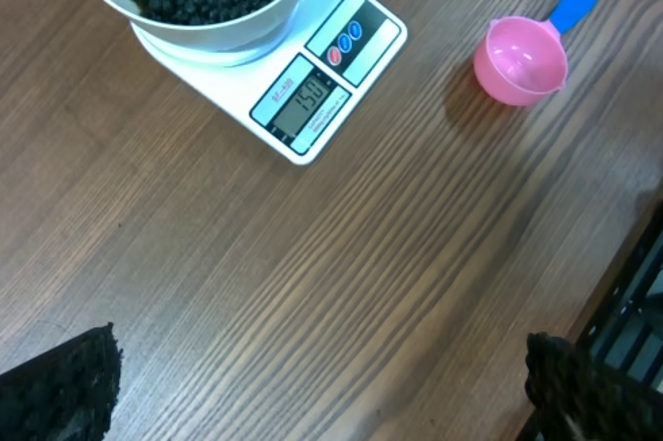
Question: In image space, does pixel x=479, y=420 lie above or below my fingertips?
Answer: below

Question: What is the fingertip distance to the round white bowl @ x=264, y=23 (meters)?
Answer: 0.252 m

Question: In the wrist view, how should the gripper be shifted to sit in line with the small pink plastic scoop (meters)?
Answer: 0.160 m to the right, 0.013 m up

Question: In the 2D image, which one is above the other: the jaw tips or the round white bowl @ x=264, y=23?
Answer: the round white bowl @ x=264, y=23

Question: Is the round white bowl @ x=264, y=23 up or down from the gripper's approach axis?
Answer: up

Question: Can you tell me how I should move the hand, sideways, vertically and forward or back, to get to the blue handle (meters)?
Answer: 0.210 m to the right, 0.061 m up, 0.336 m forward

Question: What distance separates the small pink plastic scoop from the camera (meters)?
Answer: 0.375 m

